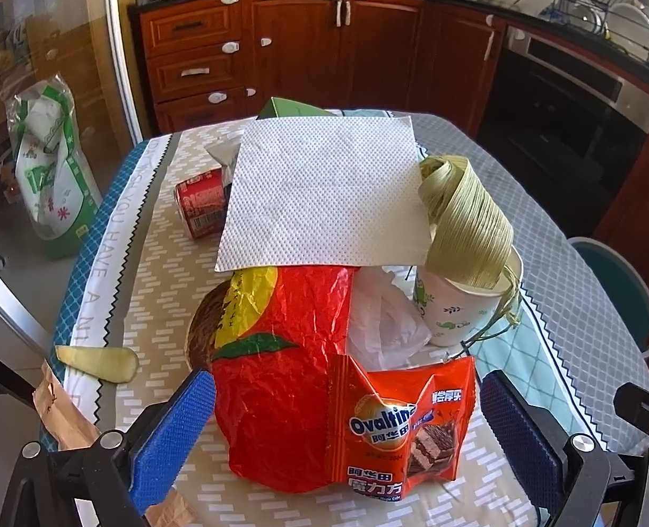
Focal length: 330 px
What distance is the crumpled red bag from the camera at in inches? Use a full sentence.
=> The crumpled red bag is at a depth of 6in.
